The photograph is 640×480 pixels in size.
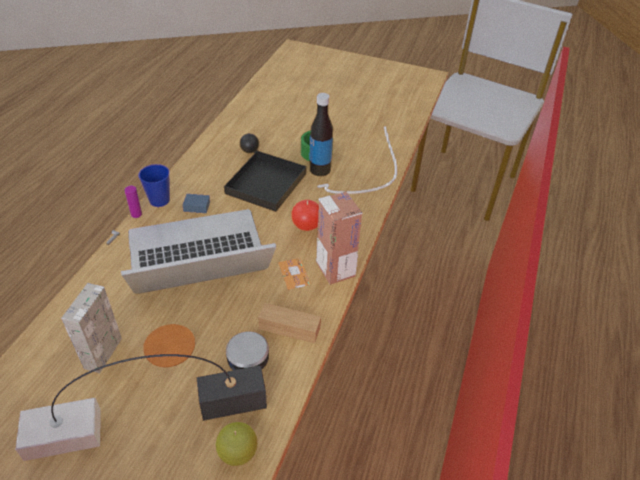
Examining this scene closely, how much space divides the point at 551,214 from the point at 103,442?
2.365 m

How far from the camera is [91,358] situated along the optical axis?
1127mm

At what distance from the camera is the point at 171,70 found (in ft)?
12.043

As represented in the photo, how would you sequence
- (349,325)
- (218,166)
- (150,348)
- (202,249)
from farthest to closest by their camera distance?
1. (349,325)
2. (218,166)
3. (202,249)
4. (150,348)

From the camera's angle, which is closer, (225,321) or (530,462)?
(225,321)

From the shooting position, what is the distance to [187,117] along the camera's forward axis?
10.868 feet

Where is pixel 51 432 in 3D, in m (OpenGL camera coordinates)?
(-0.463, -0.332, -1.023)

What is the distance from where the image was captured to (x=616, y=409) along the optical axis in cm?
210.4

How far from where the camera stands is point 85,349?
110.8 cm

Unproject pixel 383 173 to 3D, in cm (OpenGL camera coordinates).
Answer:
(17.5, 18.3, -163.6)

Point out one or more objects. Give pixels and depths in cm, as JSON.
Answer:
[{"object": "bottle", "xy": [321, 138], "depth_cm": 152.9}]

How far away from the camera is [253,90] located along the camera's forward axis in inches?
75.61

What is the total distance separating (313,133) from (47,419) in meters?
0.894

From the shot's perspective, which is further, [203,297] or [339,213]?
[203,297]

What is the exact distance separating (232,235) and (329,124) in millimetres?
380

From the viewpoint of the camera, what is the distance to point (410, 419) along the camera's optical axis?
2.050 metres

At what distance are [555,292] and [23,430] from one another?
209.4 centimetres

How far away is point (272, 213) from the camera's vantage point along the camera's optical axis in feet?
4.942
